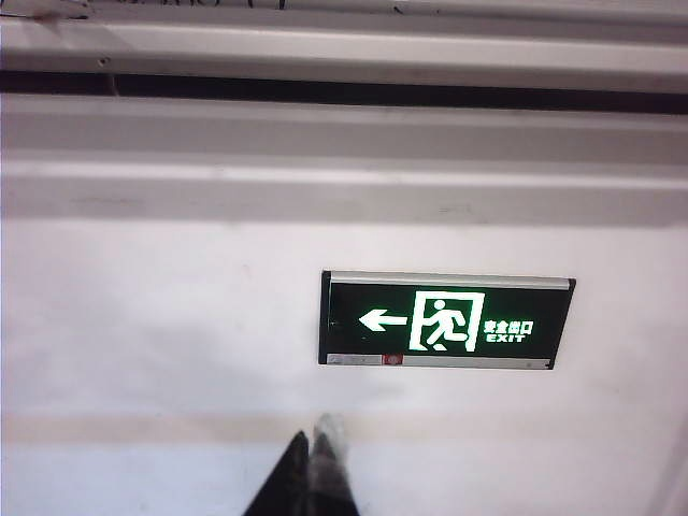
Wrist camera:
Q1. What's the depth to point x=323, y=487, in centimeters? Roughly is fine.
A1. 8 centimeters

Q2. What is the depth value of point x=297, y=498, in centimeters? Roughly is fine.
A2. 8 centimeters

